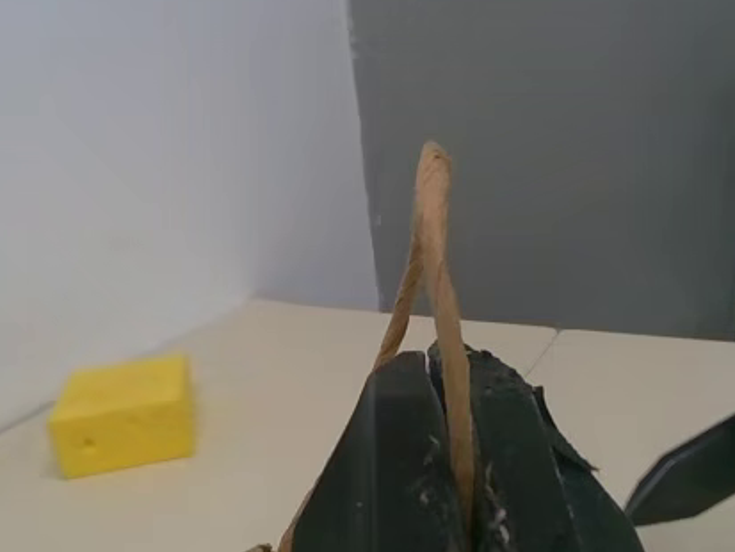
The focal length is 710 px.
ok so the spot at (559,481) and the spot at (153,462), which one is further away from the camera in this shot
The spot at (153,462).
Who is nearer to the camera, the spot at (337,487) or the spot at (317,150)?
The spot at (337,487).
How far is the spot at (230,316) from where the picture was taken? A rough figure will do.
817 mm.
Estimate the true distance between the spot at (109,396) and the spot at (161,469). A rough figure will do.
69 mm.
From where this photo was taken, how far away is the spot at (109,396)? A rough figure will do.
532 mm.
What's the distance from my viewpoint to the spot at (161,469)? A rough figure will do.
516 mm.
